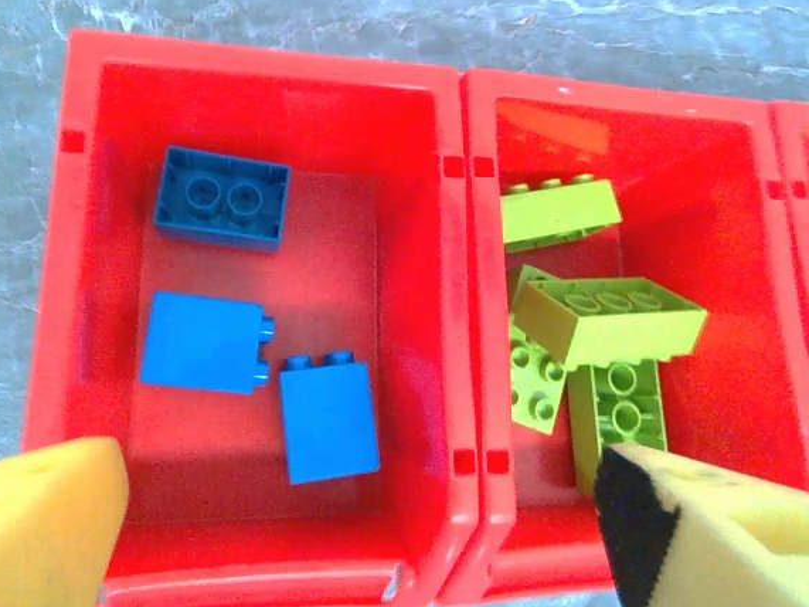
The distance from the gripper fingertips to the red tray @ <366, 275> is what? -> About 15.0 cm.
The distance from the gripper fingertips to the blue lego @ <221, 200> is what? -> About 14.9 cm.
The distance from the gripper fingertips to the small chunky blue plastic brick @ <203, 345> is what? -> About 11.0 cm.
